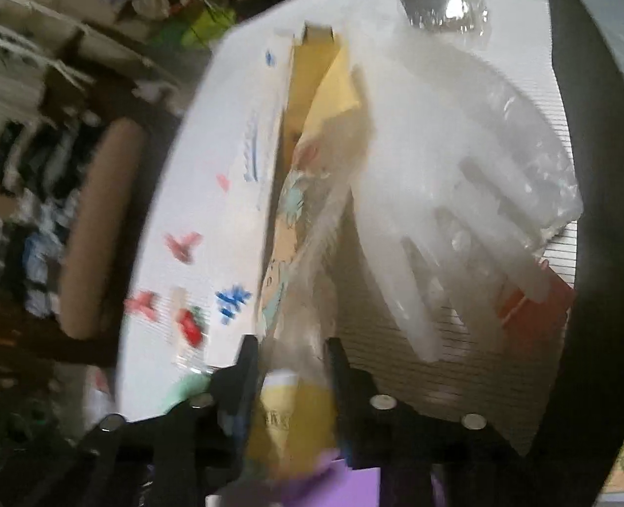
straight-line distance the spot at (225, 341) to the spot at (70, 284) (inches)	29.1
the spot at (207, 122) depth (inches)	16.5
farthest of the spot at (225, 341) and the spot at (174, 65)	spot at (174, 65)
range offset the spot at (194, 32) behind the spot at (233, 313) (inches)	27.6
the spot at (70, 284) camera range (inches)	26.9
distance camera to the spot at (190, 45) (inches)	41.4
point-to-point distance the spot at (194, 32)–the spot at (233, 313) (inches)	51.3
